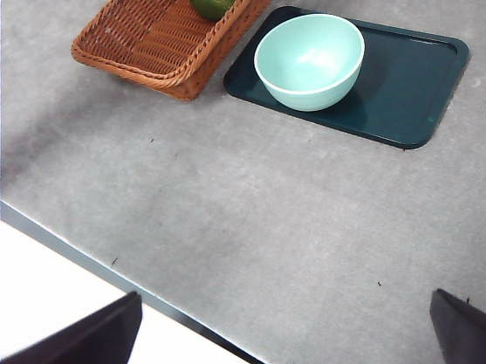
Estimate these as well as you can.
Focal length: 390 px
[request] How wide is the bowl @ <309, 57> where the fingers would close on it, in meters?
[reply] 0.119 meters
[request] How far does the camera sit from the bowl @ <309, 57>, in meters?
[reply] 0.473 meters
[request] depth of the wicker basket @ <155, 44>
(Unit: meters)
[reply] 0.556 meters
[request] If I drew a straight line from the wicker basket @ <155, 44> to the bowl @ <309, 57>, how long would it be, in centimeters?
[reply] 23.3 centimeters
